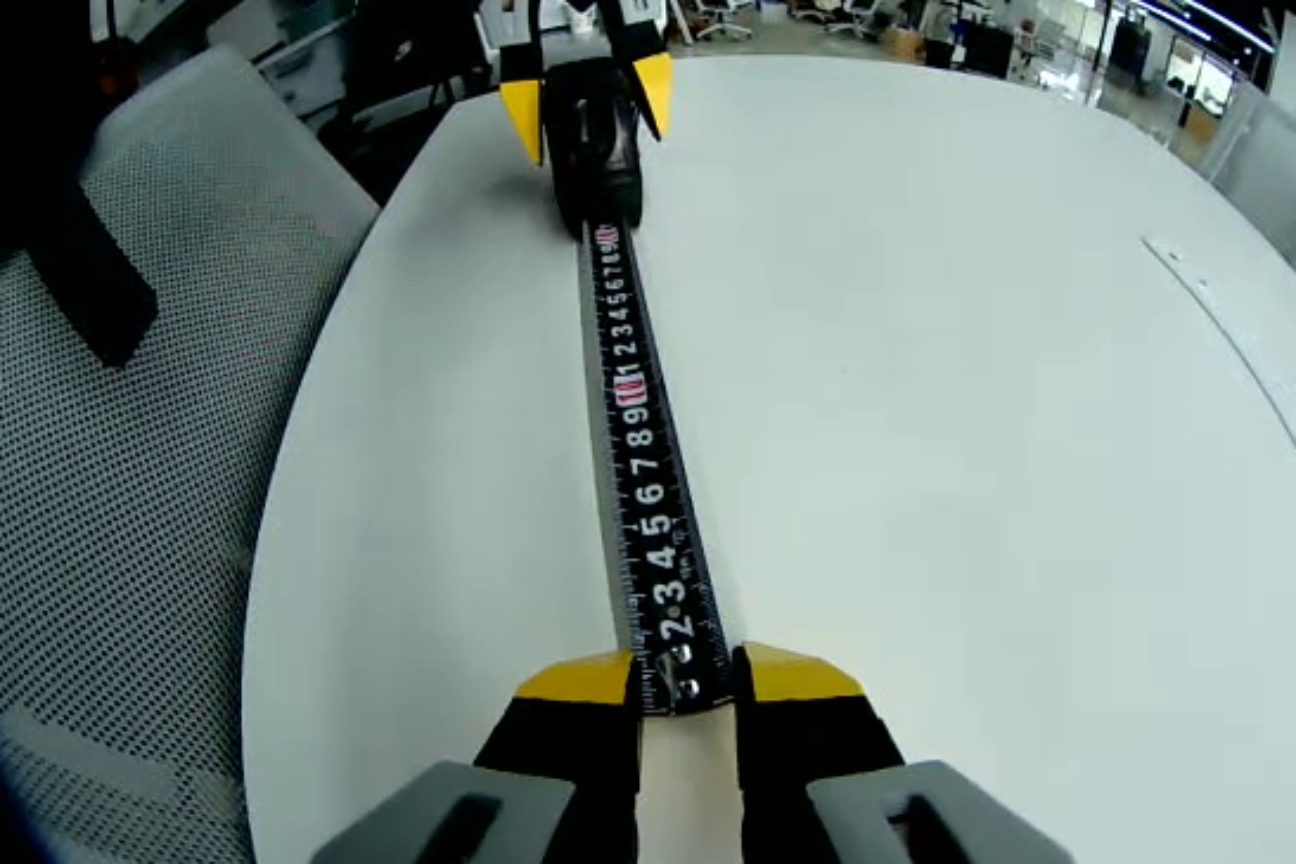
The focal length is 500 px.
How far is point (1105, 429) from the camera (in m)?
0.158
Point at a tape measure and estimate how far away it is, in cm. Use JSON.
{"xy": [652, 543], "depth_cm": 13.1}
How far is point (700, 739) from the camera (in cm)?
10.9
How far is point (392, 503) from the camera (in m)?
0.159
